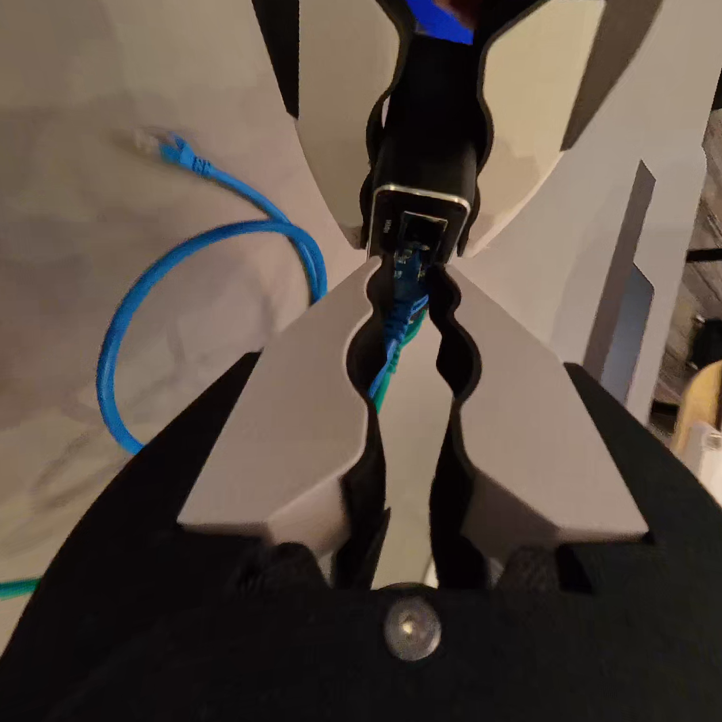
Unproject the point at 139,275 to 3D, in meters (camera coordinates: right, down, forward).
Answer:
(-0.122, -0.051, 0.272)

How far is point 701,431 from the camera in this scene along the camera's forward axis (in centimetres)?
30.8

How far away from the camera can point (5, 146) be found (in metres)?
0.235

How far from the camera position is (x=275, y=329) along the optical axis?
31.9cm

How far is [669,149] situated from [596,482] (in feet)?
2.410

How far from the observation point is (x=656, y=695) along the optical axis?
0.046 metres

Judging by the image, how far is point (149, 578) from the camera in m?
0.064

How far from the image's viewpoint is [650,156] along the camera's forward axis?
0.563 meters

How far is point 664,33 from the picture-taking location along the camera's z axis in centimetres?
56.0

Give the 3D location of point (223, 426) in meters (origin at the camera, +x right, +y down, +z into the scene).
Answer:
(-0.022, 0.010, 0.083)

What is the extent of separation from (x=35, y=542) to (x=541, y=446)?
28.1cm

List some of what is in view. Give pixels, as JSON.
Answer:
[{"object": "blue ethernet cord", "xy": [187, 247]}]

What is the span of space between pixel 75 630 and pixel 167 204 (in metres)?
0.259

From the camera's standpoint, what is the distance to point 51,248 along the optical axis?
25.0cm

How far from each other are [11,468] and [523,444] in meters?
0.270
